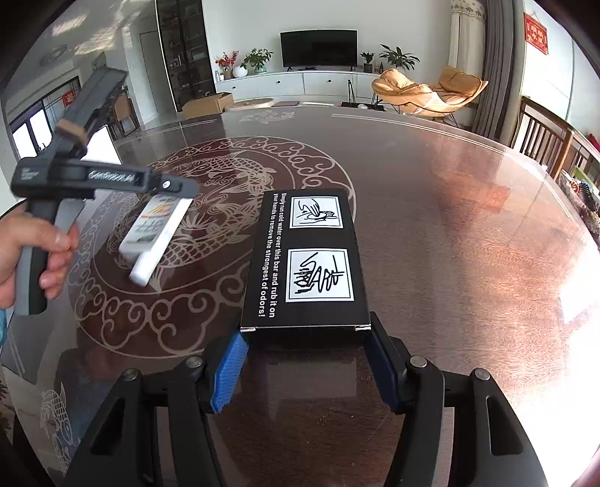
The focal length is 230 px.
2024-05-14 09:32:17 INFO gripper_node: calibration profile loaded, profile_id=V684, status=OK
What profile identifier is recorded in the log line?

V684

Checking: how far is the big round brown table at (431, 210) from my camera right now?

19.0 centimeters

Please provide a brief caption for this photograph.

Gripper approaching a small box on a table

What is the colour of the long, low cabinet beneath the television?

White

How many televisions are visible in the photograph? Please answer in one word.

One

